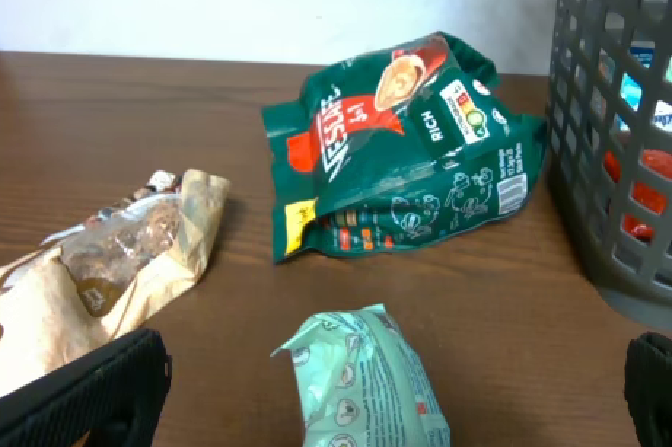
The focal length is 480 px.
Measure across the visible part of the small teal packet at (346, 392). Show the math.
Real size ≈ 5.9 cm
Edges: (301, 407), (422, 370)
Size in pixels = √((422 - 301)² + (407 - 370)²) = 127 px
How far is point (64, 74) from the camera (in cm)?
57.0
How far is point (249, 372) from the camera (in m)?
0.263
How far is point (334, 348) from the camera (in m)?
0.231
